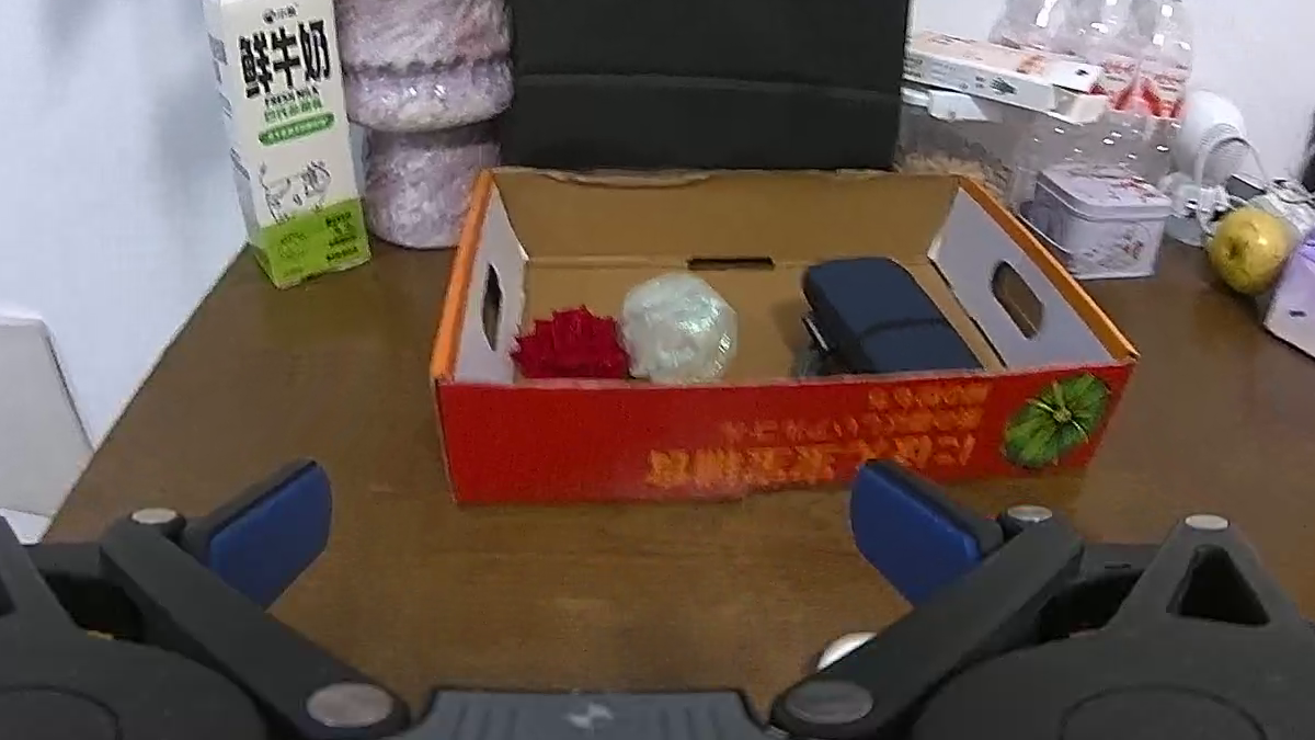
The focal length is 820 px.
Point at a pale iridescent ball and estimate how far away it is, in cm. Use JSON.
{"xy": [679, 325], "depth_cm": 39.9}
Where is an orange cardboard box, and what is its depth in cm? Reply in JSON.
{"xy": [773, 440], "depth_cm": 34.0}
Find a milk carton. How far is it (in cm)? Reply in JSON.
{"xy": [285, 105], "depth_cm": 48.5}
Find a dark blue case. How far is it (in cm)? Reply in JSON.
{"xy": [888, 314], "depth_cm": 41.2}
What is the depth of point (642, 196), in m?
0.532
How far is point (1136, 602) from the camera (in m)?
0.067
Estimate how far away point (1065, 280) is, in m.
0.397
